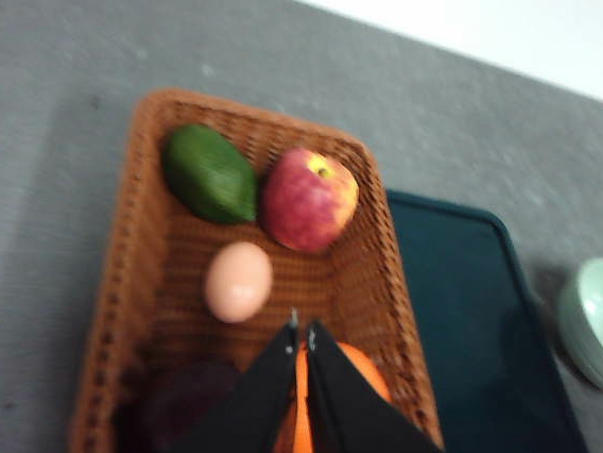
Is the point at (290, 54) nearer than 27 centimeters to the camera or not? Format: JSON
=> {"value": false}
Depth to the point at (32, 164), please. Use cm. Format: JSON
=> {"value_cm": 35.6}
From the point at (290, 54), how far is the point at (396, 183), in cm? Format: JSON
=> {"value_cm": 20.2}
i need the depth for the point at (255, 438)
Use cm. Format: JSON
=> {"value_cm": 7.6}
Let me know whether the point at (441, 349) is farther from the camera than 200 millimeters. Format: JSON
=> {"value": true}
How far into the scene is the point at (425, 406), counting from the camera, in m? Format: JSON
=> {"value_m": 0.292}
